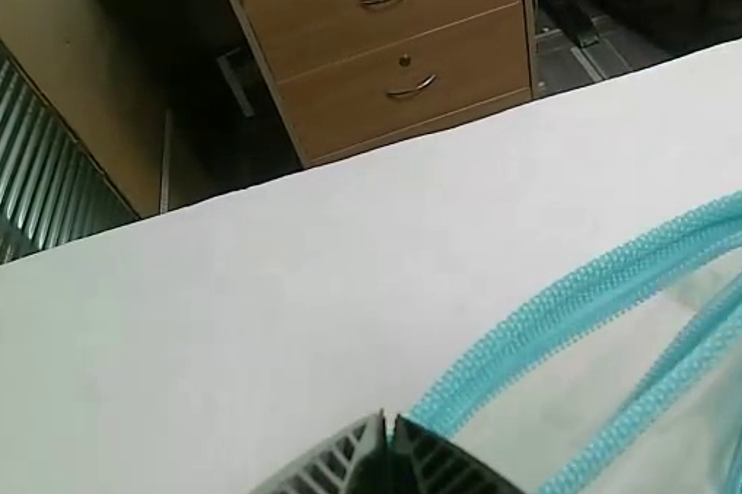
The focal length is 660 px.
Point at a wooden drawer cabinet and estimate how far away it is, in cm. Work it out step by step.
Pixel: (381, 35)
Edge pixels: (255, 56), (532, 56)
Apparent size = 532 − 255 = 277 px
Real size ≈ 68.5 cm
Depth = focal length × real size ÷ apparent size = 660 × 68.5 ÷ 277 = 163.2 cm
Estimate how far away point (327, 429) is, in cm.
45.5
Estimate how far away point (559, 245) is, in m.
0.514
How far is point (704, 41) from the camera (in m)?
2.217
